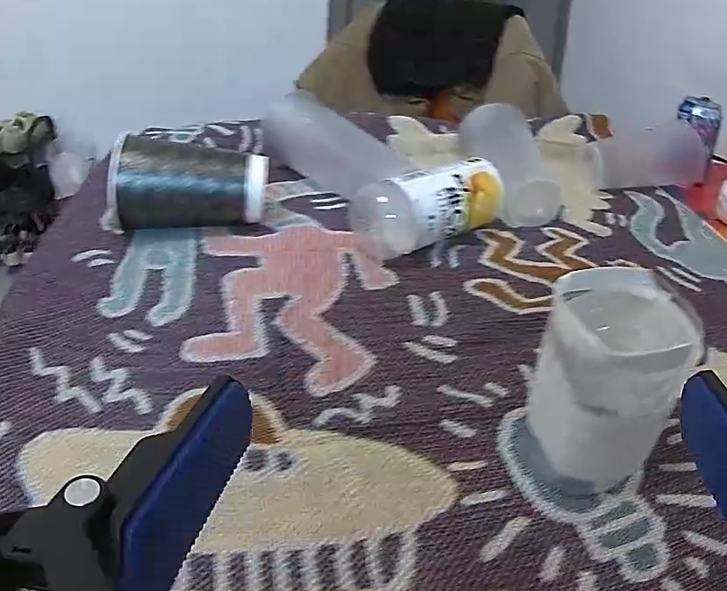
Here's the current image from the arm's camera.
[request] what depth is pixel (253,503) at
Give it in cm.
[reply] 24.9
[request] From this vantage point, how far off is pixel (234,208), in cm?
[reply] 45.8
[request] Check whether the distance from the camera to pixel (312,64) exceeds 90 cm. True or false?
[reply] true
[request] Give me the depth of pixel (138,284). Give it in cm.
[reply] 40.0
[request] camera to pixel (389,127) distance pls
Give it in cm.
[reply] 64.5
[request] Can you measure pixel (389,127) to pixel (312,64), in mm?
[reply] 608
